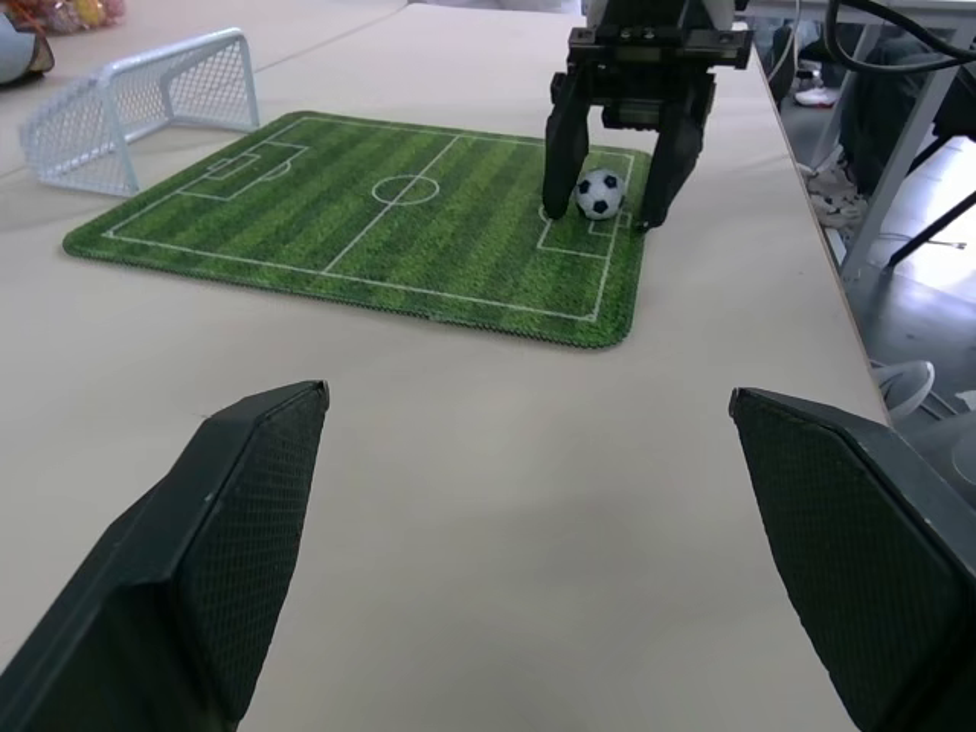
The soccer ball at (x=601, y=186) is approximately 0.8 inches in width.
Relative to the camera, the soccer ball at (x=601, y=186) sits at a depth of 10.3 inches.
